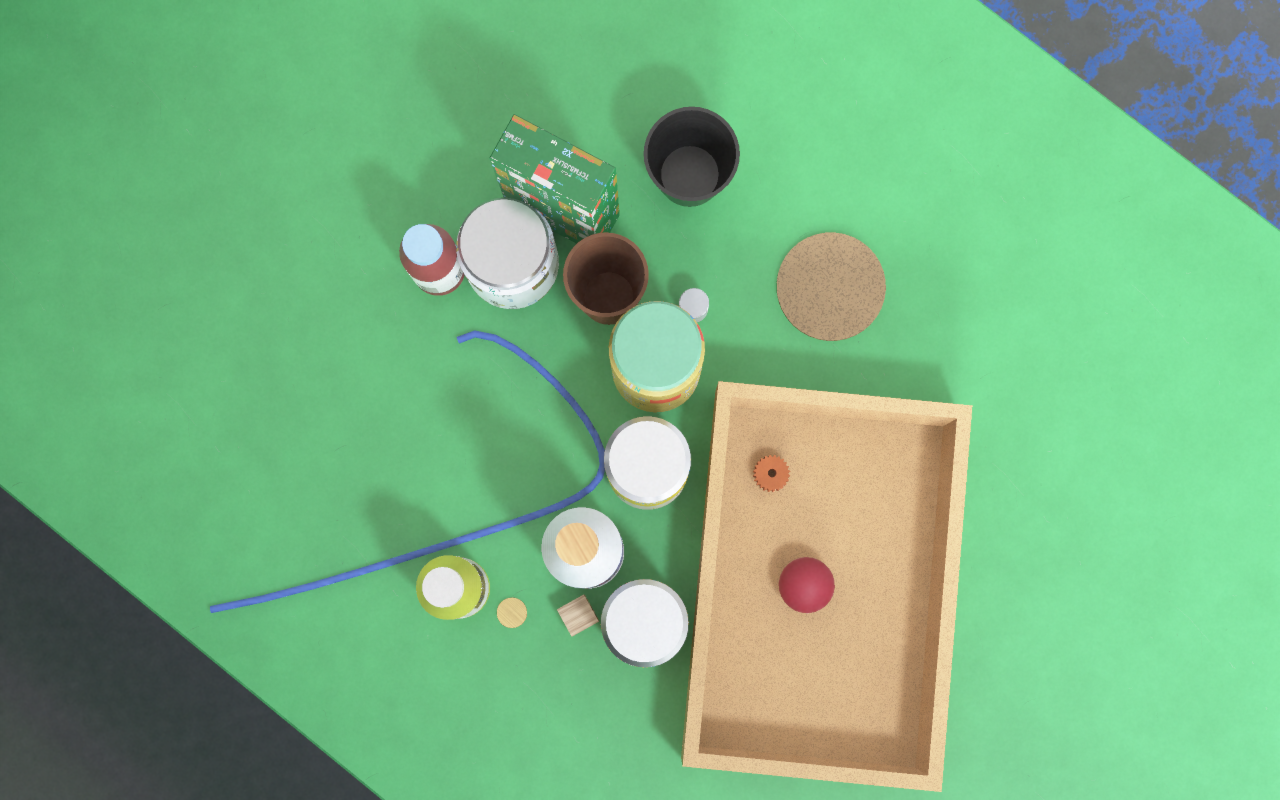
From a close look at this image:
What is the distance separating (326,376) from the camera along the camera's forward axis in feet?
5.22

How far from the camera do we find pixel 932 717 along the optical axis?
4.878ft

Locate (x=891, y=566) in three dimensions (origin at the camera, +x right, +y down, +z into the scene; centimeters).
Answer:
(20.5, 13.6, 156.8)

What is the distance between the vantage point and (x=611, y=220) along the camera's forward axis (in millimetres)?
1566

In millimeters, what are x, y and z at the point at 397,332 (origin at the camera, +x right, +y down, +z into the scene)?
(-201, -56, 1593)

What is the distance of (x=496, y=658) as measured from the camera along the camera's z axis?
1.57m

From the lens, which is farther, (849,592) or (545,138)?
(849,592)

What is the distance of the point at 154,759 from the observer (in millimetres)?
1694

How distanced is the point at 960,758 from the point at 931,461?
241 mm

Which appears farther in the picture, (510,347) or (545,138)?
(510,347)

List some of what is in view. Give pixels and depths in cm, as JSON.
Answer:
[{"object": "jar", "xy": [508, 253], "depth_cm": 149.9}, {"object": "bottle", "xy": [582, 548], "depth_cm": 134.4}]

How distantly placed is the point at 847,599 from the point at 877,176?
35.2 centimetres

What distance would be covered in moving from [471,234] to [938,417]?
39.4 centimetres

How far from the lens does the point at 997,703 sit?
156.0 cm

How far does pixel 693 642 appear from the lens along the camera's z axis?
4.965ft

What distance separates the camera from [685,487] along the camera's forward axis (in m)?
1.58

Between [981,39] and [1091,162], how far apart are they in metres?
0.14
